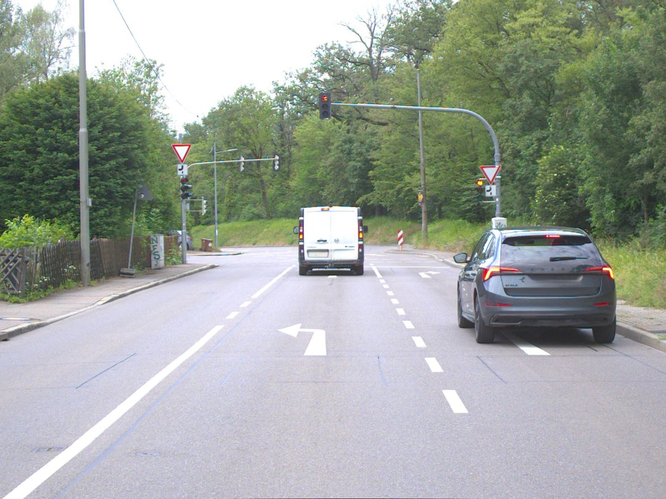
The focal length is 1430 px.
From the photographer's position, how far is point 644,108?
47701 mm

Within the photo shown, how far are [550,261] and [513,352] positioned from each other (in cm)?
118

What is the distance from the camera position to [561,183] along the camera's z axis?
57089mm

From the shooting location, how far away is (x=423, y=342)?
1820cm

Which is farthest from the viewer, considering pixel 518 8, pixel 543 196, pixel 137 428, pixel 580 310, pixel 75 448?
pixel 518 8

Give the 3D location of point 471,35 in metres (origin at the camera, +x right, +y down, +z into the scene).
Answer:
(6.68, -10.25, 68.62)

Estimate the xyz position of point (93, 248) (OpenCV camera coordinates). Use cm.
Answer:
(-569, -2, 3402)

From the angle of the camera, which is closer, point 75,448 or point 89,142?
point 75,448

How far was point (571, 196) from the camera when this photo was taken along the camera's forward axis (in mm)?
56893

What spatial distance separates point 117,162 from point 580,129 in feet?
86.6

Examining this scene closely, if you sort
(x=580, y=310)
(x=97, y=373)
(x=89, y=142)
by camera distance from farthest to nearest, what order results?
(x=89, y=142) > (x=580, y=310) > (x=97, y=373)

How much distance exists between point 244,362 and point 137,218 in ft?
83.0

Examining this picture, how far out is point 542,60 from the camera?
199ft

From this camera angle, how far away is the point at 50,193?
38314mm

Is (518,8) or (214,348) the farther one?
(518,8)

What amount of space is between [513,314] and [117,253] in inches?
862

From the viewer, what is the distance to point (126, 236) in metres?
39.0

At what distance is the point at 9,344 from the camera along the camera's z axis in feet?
64.1

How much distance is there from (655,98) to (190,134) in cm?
1784

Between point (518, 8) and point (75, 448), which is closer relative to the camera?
point (75, 448)

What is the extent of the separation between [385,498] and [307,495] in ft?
1.44

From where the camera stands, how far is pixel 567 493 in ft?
26.8

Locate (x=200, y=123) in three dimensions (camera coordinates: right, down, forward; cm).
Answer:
(-499, -468, 5349)
